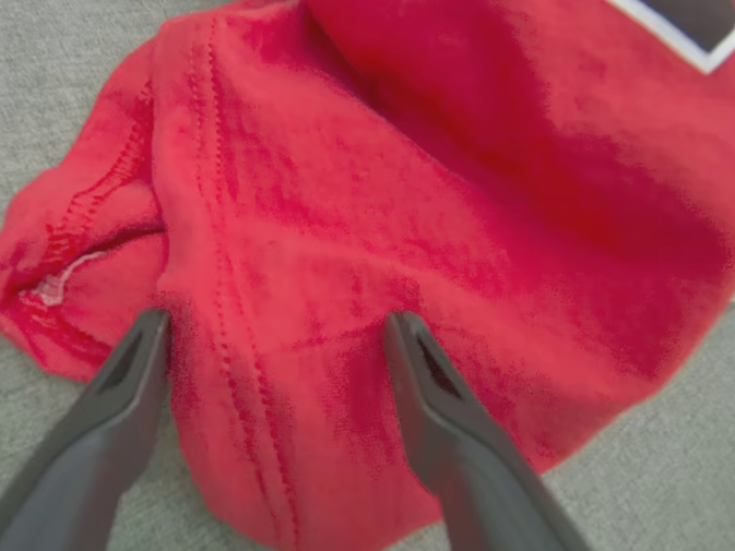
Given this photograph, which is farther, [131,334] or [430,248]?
[430,248]

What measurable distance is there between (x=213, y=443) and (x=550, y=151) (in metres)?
0.09

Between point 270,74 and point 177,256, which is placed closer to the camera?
point 177,256

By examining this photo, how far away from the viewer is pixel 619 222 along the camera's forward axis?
11.2 centimetres

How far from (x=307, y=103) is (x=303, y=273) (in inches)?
1.85

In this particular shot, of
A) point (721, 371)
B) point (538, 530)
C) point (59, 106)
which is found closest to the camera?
point (538, 530)

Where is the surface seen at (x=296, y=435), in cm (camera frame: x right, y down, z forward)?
(-1.3, 2.9, 9.5)

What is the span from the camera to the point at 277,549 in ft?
0.32

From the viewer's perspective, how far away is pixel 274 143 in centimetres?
12.2

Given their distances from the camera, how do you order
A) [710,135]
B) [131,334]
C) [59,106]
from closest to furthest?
[131,334], [710,135], [59,106]

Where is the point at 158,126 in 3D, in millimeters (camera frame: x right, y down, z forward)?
(-48, -35, 118)

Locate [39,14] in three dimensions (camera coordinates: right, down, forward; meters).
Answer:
(-0.095, -0.078, 0.143)

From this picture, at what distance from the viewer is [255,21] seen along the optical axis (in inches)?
5.41

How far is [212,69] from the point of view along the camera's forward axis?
12.6 centimetres

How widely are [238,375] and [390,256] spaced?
4.2cm

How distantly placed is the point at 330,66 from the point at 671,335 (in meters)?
0.10

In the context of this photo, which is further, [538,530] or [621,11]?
[621,11]

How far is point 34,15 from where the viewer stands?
141 mm

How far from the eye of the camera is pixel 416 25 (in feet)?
0.42

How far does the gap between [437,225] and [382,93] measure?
0.137ft

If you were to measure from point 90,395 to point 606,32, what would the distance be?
0.11m

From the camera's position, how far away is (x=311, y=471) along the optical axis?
0.10 metres

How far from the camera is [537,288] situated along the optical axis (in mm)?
115
